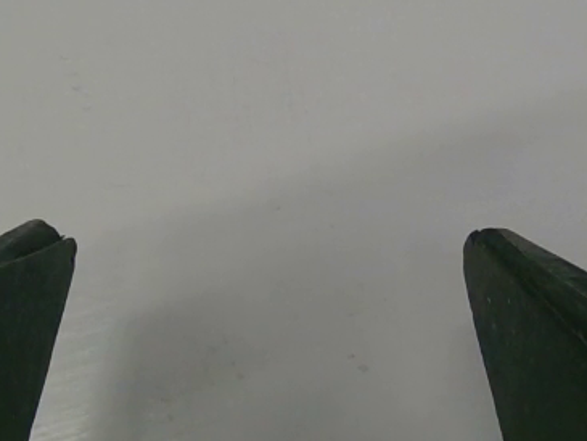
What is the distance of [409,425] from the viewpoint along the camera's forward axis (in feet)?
0.64

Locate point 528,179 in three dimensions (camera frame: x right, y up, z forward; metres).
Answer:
(0.077, 0.014, 0.230)

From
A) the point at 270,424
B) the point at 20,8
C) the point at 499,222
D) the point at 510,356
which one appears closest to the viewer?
the point at 510,356

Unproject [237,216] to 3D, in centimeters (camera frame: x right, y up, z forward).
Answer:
(-1.8, 0.2, 21.6)

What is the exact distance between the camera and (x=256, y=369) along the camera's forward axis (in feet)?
0.65

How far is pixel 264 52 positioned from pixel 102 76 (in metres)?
0.06

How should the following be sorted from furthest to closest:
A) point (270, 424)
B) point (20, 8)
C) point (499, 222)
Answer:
point (20, 8) > point (499, 222) > point (270, 424)

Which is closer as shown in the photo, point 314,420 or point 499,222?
point 314,420

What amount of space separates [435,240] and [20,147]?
0.444ft

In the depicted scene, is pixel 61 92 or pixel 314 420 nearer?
pixel 314 420

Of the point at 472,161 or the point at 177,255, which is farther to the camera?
the point at 472,161

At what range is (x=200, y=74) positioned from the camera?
23.7 cm

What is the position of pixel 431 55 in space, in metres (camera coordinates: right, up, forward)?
(0.050, 0.060, 0.249)

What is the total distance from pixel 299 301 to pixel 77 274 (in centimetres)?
6.6

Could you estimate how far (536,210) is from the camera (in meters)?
0.23

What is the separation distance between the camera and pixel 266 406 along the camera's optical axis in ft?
0.64

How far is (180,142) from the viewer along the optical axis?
226 mm

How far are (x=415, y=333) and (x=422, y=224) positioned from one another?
0.115 feet

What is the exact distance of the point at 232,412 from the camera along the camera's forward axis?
192 mm

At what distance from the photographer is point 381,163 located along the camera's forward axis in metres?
0.23

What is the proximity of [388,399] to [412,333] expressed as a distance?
2.0 centimetres

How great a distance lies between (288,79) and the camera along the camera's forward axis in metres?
0.24

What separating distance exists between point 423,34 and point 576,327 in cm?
17.5
